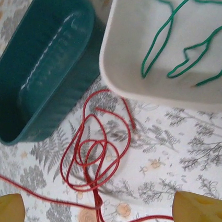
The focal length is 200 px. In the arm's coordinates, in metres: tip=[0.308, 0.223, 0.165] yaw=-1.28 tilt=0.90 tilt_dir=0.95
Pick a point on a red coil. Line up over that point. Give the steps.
Red coil: at (94, 157)
Where the gripper would land: (186, 185)
Error right in the picture ~ -0.118 m
Error up in the picture ~ 0.036 m
Picture right, in the arm's axes = (cos(yaw), sin(yaw)) = (cos(-1.28), sin(-1.28)) = (0.287, -0.958)
Picture up, in the arm's axes = (-sin(yaw), cos(yaw)) = (0.958, 0.287)
Move = error right * picture right + error up * picture up = -0.118 * (0.287, -0.958) + 0.036 * (0.958, 0.287) = (0.001, 0.123) m
Target = tip + move = (0.308, 0.223) + (0.001, 0.123) = (0.309, 0.346) m
Distance to move = sqrt(0.001**2 + 0.123**2) = 0.123 m
Lined up to begin with (within 0.02 m)? 0.123 >= 0.02, so no
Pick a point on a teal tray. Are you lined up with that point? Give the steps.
Teal tray: at (43, 68)
Where the gripper would land: (186, 185)
Error right in the picture ~ -0.229 m
Error up in the picture ~ 0.207 m
Picture right, in the arm's axes = (cos(yaw), sin(yaw)) = (cos(-1.28), sin(-1.28)) = (0.287, -0.958)
Picture up, in the arm's axes = (-sin(yaw), cos(yaw)) = (0.958, 0.287)
Move = error right * picture right + error up * picture up = -0.229 * (0.287, -0.958) + 0.207 * (0.958, 0.287) = (0.133, 0.279) m
Target = tip + move = (0.308, 0.223) + (0.133, 0.279) = (0.441, 0.502) m
Distance to move = sqrt(0.133**2 + 0.279**2) = 0.309 m
Lined up (within 0.02 m)? 0.309 >= 0.02, so no
